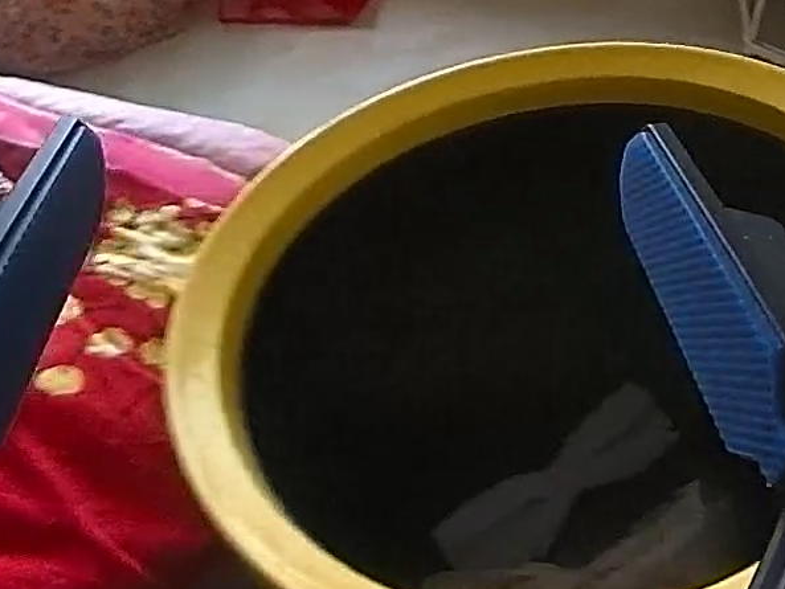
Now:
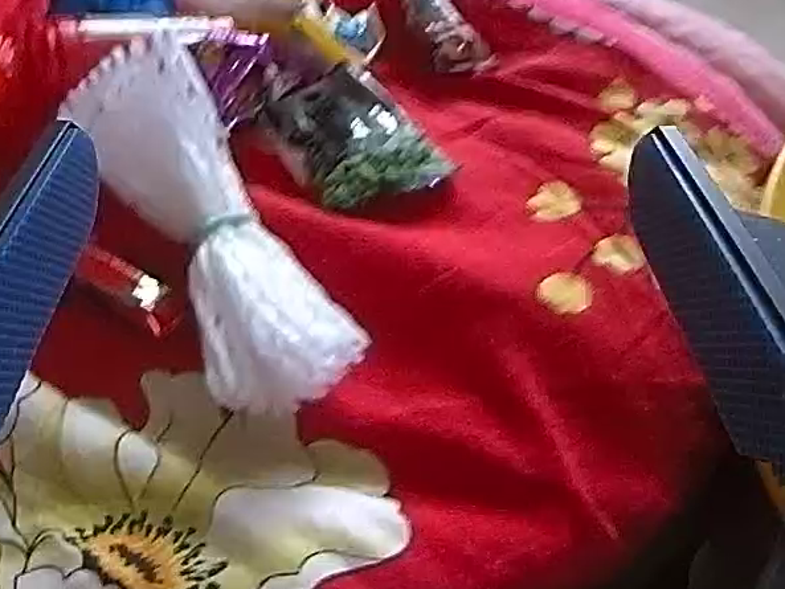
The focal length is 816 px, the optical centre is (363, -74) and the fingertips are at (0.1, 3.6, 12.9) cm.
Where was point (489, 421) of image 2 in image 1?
[11, 486]
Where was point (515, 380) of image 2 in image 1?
[26, 453]
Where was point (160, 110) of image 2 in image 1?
out of view
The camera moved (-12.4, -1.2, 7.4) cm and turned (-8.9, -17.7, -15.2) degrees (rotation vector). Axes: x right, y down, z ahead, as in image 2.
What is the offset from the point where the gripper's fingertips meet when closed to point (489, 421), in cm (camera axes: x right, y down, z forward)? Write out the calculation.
Match in image 1: (11, 486)
Lens distortion: too large to triangulate
Depth ≈ 19.8 cm
Right of the camera ≈ 3.6 cm
Down from the camera ≈ 14.0 cm
Offset = (right, down, depth) − fingertips = (3.6, 14.0, 19.8) − (0.1, 3.6, 12.9) = (3.5, 10.4, 6.9) cm
Between the fingers? no
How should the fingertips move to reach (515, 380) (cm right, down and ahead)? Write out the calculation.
Match in image 1: (26, 453)
Lens distortion: too large to triangulate
Depth ≈ 20.6 cm
Right of the camera ≈ 4.4 cm
Down from the camera ≈ 13.1 cm
Offset = (right, down, depth) − fingertips = (4.4, 13.1, 20.6) − (0.1, 3.6, 12.9) = (4.3, 9.5, 7.7) cm
Between the fingers? no
